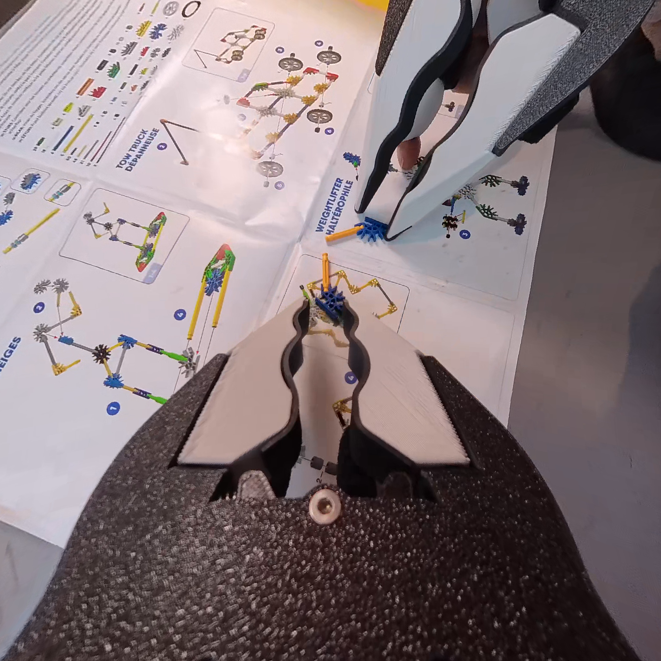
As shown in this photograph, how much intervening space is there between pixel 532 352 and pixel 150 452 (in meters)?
0.18

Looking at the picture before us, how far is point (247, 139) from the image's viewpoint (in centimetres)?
19.6

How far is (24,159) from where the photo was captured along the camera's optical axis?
19.1 centimetres

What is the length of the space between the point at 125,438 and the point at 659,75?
0.40 metres

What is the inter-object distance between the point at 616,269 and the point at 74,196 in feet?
1.14

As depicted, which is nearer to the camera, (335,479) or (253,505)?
(253,505)

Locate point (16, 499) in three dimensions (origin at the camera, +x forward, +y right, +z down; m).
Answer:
(0.136, -0.154, 0.083)

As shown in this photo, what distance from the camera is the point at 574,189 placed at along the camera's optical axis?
18.6cm

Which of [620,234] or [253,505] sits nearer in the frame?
[253,505]

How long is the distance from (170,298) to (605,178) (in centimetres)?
29.6

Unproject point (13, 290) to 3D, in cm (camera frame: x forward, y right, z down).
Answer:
(16.5, -18.9, -2.4)

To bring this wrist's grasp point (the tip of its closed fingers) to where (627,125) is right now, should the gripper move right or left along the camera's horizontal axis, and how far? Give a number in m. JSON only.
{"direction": "right", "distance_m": 0.204}

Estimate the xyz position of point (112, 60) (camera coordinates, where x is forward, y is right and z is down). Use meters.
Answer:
(0.216, -0.170, -0.210)

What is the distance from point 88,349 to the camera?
0.16 m

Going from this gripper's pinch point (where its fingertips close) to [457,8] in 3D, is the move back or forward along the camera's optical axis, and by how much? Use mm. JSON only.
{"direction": "back", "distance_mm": 39}

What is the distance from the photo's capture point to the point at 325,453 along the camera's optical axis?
14.3cm

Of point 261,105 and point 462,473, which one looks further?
point 261,105

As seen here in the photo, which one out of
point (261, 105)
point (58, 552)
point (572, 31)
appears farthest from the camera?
point (261, 105)

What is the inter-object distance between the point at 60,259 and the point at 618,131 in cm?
38.0

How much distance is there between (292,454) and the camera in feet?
0.24

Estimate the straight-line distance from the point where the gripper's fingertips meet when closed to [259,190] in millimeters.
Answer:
98

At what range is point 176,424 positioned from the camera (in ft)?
0.23

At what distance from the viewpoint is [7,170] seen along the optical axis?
187 millimetres

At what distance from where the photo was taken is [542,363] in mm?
156

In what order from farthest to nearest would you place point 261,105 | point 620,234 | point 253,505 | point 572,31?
point 261,105, point 620,234, point 572,31, point 253,505

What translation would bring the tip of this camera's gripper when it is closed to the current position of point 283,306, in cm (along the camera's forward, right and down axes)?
(1.2, -2.8, 0.0)

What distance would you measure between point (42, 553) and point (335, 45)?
37.0cm
